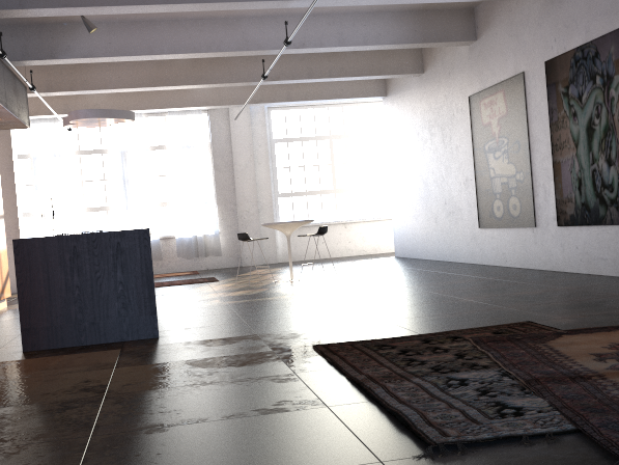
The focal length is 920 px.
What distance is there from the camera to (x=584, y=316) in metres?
6.97

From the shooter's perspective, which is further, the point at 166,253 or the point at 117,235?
the point at 166,253

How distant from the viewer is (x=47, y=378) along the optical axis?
20.4 ft

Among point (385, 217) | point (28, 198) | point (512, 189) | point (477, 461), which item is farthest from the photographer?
point (385, 217)

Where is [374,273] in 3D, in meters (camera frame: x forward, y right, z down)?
(14.68, 1.05, 0.66)

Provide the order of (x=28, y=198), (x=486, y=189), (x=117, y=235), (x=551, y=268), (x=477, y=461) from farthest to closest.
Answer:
(x=28, y=198) → (x=486, y=189) → (x=551, y=268) → (x=117, y=235) → (x=477, y=461)

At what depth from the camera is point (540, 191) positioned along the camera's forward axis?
39.8 feet

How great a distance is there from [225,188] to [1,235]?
334 inches

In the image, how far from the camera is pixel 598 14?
1016cm

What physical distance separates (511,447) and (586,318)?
3.75 meters

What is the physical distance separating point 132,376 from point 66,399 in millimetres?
697

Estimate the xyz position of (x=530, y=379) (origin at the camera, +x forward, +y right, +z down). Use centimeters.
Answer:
(444, 108, 72)

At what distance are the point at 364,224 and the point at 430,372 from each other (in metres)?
17.7

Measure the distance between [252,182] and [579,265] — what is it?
11800 mm

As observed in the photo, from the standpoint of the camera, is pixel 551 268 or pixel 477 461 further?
pixel 551 268

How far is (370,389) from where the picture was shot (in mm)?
4617

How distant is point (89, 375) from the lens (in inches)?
244

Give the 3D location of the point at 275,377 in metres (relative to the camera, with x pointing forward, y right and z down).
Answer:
(5.42, -0.20, 0.85)

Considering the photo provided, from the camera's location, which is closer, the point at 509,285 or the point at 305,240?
the point at 509,285

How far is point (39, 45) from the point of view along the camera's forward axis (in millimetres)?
13032

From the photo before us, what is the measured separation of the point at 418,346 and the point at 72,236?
346 cm

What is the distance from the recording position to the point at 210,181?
21.8 metres

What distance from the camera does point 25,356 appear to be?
24.8 feet
